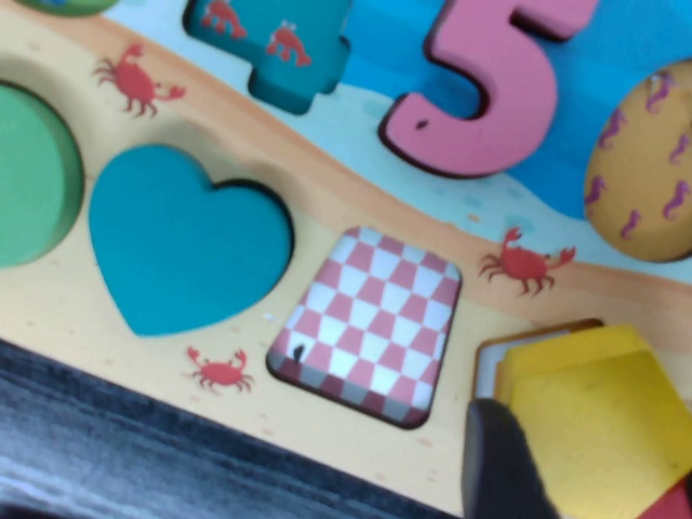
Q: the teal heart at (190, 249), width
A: 2.8 centimetres
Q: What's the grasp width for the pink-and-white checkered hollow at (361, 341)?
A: 2.4 centimetres
